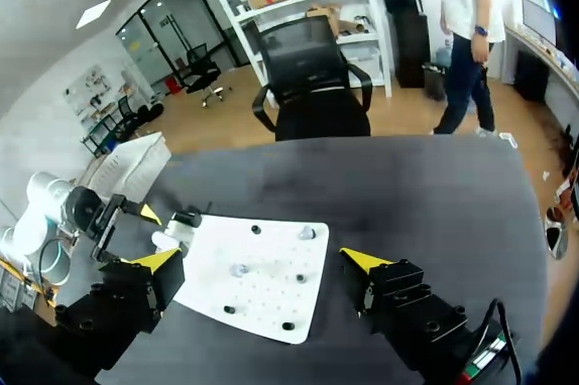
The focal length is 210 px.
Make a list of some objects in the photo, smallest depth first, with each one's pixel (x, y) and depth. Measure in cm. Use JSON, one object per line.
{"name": "white pegboard", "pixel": [262, 278], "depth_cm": 25.2}
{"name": "white plastic basket", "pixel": [104, 171], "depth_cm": 64.6}
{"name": "black office chair", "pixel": [307, 70], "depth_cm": 108.2}
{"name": "black trash bin", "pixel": [434, 75], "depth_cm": 119.0}
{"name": "cardboard box", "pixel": [331, 12], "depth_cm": 120.2}
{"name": "white metal shelf", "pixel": [370, 36], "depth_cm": 127.8}
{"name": "white plastic basket", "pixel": [366, 58], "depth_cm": 144.7}
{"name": "black office chair", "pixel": [207, 72], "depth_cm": 252.8}
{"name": "black office chair", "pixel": [130, 121], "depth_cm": 320.6}

